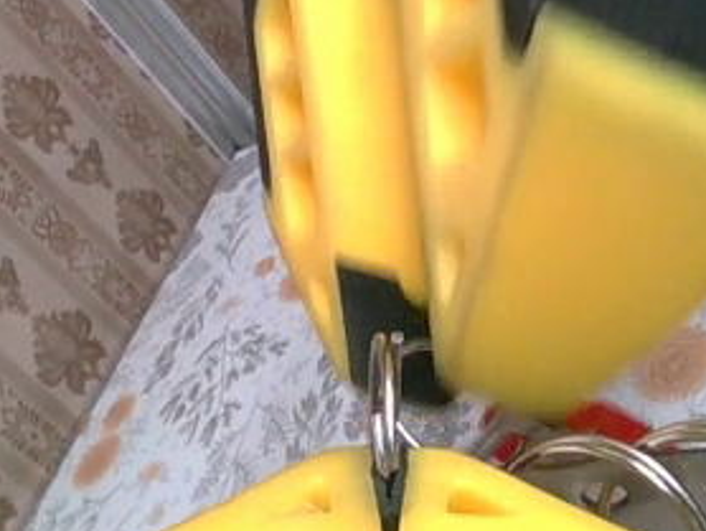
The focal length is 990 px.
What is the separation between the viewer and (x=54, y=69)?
0.831 metres

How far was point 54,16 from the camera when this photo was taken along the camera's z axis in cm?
84.3

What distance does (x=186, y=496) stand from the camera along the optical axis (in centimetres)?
59.3

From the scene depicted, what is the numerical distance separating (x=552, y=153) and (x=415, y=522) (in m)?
0.032

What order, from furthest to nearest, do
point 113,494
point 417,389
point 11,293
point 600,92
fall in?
point 11,293
point 113,494
point 417,389
point 600,92

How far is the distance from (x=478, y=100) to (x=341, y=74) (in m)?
0.034

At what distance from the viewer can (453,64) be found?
0.095 m

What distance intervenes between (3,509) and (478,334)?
68.9cm

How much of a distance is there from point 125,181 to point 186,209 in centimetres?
7.2

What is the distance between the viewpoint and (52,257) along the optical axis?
791mm

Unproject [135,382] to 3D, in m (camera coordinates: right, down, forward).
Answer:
(-0.155, 0.082, 0.728)

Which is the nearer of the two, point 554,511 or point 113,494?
point 554,511

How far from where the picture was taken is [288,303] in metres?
0.676

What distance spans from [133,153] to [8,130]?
0.409 ft

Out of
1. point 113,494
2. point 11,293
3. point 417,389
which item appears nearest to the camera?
point 417,389

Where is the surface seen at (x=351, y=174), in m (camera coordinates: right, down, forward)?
(0.000, -0.012, 0.123)

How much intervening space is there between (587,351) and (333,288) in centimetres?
3.5

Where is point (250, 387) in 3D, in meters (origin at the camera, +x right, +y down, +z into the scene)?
(-0.064, 0.075, 0.635)

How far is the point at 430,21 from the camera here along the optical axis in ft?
0.315

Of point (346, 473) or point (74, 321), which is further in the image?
point (74, 321)

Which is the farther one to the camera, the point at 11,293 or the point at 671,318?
the point at 11,293

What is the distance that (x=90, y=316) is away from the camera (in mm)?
809

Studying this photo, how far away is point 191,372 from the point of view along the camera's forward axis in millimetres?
691
